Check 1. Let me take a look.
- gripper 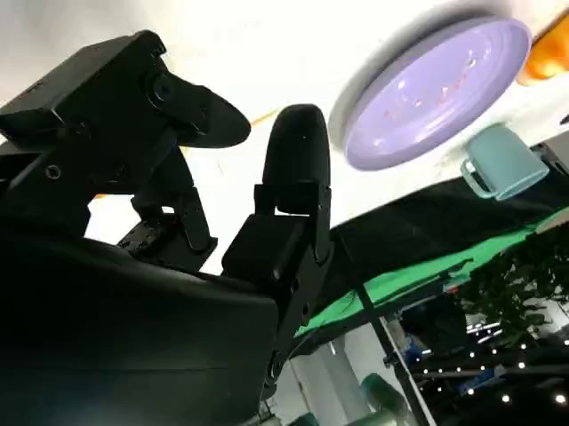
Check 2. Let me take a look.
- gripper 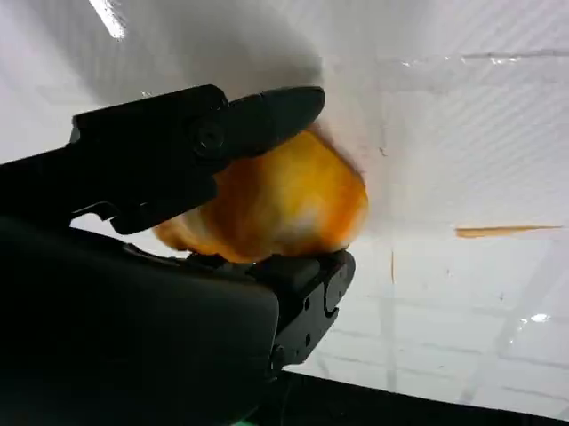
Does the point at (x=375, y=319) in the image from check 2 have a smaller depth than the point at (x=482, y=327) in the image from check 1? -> Yes
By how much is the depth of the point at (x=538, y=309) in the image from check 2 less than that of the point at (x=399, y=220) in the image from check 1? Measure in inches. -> 28.7
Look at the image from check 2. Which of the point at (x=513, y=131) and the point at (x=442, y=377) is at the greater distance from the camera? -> point at (x=442, y=377)
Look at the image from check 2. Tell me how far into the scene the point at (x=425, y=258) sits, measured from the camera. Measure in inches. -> 8.1
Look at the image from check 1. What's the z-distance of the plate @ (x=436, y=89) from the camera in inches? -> 14.1
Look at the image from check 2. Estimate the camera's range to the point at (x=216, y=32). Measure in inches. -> 5.1
